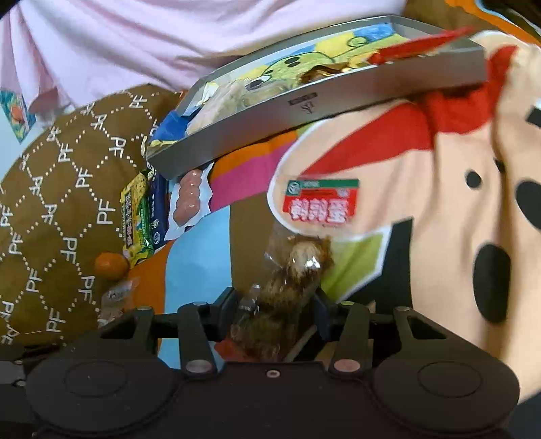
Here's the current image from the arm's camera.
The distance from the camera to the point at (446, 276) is 12.3 cm.
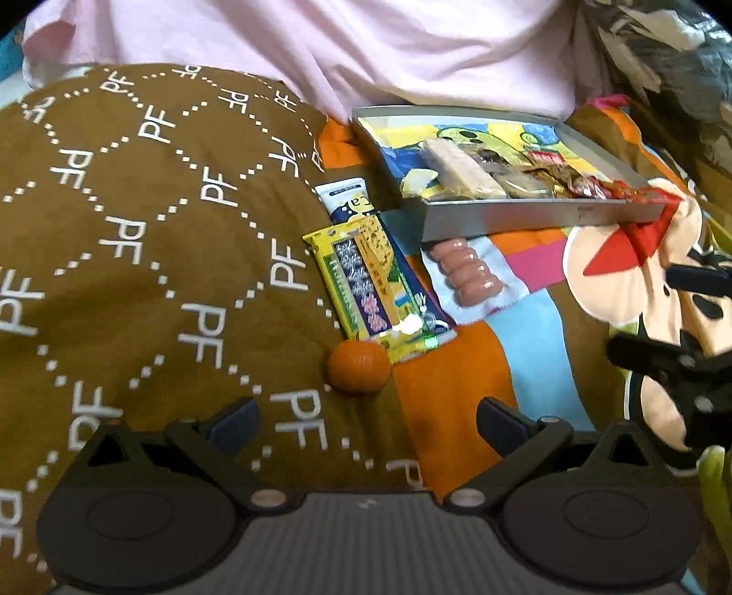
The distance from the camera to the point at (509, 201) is 23.6 cm.
